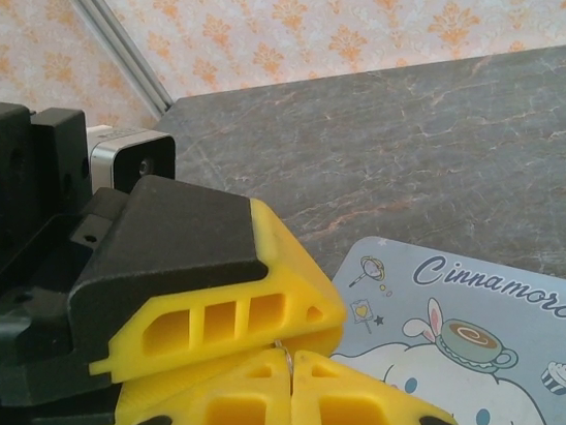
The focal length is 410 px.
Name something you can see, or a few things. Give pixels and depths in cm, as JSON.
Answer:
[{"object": "key", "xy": [282, 352], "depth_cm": 8.9}, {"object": "aluminium frame post", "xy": [115, 33], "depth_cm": 73.6}]

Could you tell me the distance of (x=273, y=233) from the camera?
0.100 metres

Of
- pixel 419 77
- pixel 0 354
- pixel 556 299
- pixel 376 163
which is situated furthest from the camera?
pixel 419 77

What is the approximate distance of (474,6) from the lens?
46.6 cm

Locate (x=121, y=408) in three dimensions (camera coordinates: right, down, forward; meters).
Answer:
(-0.034, 0.041, 0.084)

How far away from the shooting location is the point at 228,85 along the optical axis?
73.4 cm

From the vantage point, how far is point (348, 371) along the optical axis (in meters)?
0.079

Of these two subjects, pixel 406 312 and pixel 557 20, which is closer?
pixel 406 312

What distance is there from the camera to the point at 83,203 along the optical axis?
0.396 feet

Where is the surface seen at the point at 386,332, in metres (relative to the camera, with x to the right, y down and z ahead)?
(0.058, 0.067, 0.223)

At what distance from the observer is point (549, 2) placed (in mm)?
431

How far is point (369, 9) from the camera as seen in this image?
0.523 meters

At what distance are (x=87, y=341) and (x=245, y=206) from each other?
5.2 cm

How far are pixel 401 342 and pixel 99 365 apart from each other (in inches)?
6.89

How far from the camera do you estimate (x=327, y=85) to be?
0.593 metres

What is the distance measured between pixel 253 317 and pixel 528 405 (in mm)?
153

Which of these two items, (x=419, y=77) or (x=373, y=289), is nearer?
(x=373, y=289)

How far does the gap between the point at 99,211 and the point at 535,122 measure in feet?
1.343
